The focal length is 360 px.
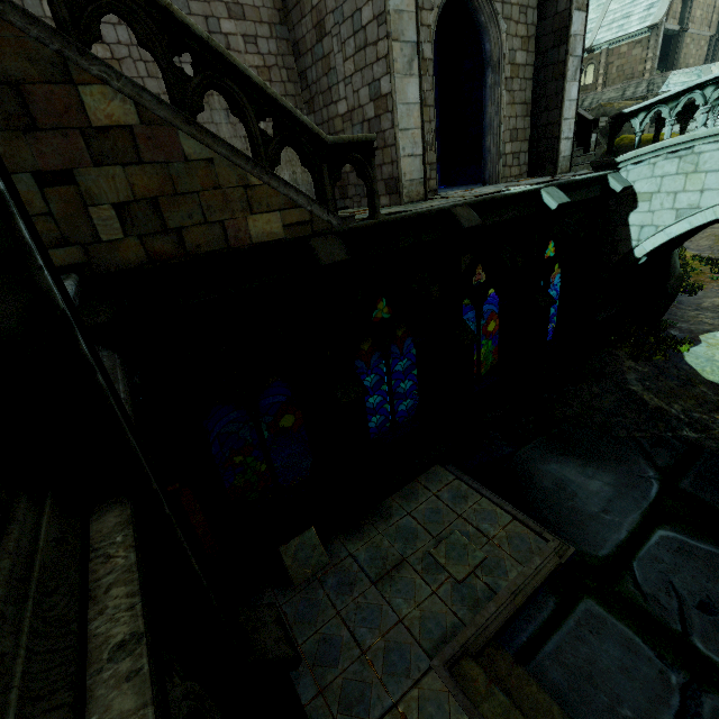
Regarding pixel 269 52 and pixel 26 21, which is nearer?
pixel 26 21

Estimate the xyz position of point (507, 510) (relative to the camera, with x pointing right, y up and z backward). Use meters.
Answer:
(3.22, -3.30, -7.85)

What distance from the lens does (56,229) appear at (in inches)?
158

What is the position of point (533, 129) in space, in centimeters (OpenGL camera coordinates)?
(572, 757, -1185)

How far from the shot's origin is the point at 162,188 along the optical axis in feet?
14.6

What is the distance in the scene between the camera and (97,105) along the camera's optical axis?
3910 millimetres

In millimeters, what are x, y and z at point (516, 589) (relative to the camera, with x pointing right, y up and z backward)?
(2791, -4091, -6402)

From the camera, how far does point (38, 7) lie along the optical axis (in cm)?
729

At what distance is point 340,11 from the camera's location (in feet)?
26.6

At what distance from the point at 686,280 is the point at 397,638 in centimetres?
2164

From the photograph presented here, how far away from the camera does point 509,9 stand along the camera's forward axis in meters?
10.1

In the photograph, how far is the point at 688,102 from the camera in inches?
434

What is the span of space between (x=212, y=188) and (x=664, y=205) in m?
11.7

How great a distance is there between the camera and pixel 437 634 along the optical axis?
235 inches

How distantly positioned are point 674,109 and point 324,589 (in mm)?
14140

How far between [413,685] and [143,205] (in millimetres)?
7706

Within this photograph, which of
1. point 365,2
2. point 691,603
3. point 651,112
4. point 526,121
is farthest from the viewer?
point 526,121

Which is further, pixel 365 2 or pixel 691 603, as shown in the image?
pixel 365 2

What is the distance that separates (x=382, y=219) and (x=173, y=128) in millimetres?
3333

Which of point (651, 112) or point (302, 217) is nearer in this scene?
point (302, 217)

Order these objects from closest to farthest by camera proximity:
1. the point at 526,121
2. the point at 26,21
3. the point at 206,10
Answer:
the point at 26,21 < the point at 206,10 < the point at 526,121

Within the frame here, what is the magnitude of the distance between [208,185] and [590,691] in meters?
8.97

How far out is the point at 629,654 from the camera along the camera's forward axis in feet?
18.4
